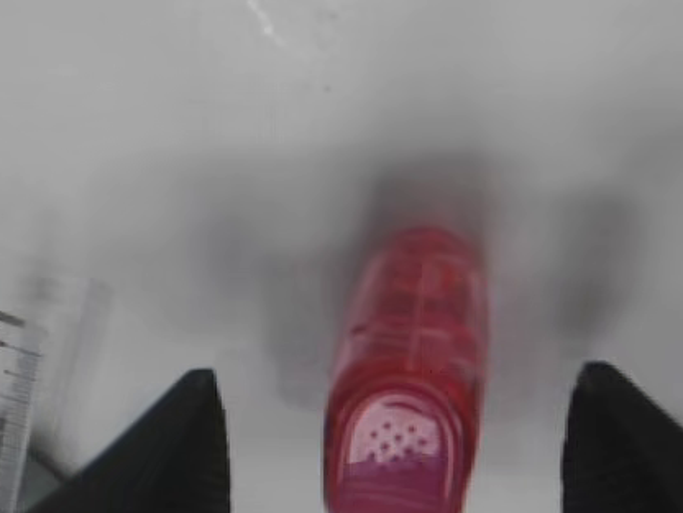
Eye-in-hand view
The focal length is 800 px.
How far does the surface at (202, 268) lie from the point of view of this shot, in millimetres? 134
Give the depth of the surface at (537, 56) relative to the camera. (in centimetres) 10.9
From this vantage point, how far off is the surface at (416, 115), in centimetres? 11.6
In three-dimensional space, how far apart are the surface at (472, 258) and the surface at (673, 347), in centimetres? 3.5
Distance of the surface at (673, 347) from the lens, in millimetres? 125
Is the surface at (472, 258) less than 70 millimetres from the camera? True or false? False.
